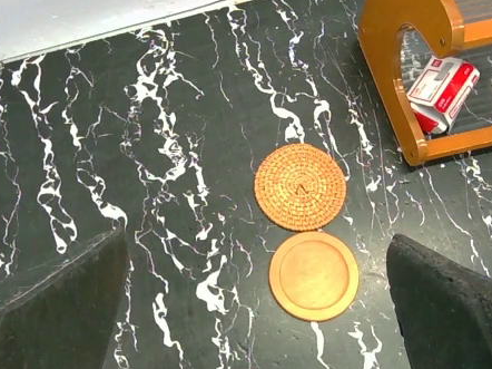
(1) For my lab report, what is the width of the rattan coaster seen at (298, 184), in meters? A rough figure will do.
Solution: 0.10 meters wide.
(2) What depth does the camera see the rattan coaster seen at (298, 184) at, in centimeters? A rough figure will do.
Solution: Roughly 47 centimeters from the viewpoint.
